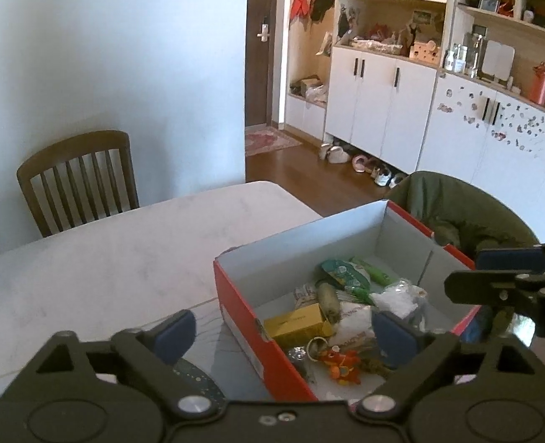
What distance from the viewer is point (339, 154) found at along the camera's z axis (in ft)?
8.28

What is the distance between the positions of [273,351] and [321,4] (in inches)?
125.08

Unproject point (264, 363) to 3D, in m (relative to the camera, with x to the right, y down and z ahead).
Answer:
(-0.010, 0.141, 0.290)

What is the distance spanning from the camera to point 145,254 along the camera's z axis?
497 mm

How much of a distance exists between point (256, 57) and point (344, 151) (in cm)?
130.8

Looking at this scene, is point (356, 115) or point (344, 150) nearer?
point (356, 115)

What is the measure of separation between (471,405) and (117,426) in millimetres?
73

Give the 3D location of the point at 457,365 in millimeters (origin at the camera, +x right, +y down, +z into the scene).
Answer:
(54, 42, 73)

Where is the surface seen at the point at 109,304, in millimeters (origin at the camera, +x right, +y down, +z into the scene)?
(-242, 119, 406)

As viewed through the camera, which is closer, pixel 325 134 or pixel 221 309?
pixel 221 309

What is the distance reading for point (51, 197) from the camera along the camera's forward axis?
0.95 m

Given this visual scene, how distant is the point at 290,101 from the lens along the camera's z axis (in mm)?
2997

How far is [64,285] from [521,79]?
92.45 inches

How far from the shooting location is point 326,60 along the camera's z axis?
101.09 inches

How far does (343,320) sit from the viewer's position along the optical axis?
35.5 cm

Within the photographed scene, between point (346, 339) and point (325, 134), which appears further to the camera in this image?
point (325, 134)

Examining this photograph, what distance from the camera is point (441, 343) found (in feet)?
0.27

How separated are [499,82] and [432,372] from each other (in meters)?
2.20

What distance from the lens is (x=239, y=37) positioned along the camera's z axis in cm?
115.2

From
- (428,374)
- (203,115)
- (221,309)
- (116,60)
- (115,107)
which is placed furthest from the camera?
(203,115)

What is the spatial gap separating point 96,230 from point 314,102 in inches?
98.51

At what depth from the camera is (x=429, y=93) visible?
1.70 meters

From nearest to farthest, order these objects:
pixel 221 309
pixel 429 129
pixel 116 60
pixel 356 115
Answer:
pixel 221 309
pixel 116 60
pixel 429 129
pixel 356 115
